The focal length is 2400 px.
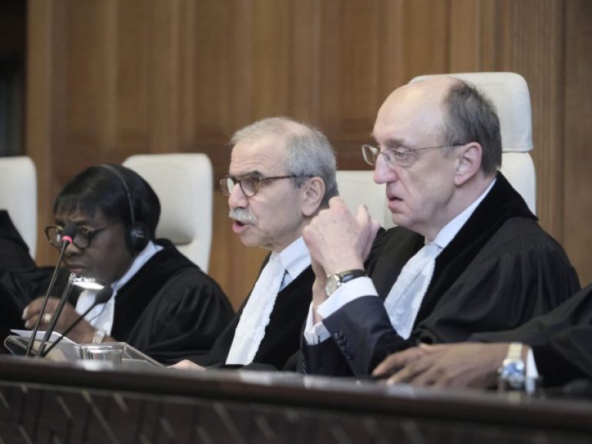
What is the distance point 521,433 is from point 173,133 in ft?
30.0

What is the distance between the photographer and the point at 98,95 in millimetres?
12284

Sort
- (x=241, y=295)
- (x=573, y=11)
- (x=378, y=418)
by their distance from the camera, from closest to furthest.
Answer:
(x=378, y=418) < (x=573, y=11) < (x=241, y=295)

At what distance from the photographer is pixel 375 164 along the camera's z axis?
5.88 metres

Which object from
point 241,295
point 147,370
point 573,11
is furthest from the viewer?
point 241,295

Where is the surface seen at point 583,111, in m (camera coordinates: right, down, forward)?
(1.12, -0.43, 9.38)

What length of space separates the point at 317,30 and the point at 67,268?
271 centimetres

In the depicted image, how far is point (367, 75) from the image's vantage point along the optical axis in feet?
33.7

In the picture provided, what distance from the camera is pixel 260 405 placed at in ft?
9.98

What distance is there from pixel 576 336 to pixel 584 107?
17.6 feet

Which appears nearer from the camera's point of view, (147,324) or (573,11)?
(147,324)

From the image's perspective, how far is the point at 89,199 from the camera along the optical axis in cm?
774

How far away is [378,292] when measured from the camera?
19.2 ft

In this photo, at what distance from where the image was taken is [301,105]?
10641 mm

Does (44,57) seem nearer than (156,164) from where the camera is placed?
No

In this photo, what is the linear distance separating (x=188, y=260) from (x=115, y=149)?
4.11m

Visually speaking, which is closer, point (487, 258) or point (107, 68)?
point (487, 258)

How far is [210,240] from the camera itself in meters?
8.61

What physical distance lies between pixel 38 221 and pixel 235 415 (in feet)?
31.3

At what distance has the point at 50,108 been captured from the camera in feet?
41.4

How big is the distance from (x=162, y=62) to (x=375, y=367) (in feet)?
22.5

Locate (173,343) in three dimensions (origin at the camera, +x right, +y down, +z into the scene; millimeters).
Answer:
(-377, 374, 7396)

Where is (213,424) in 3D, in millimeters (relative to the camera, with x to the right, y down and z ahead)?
(-107, 264, 3124)
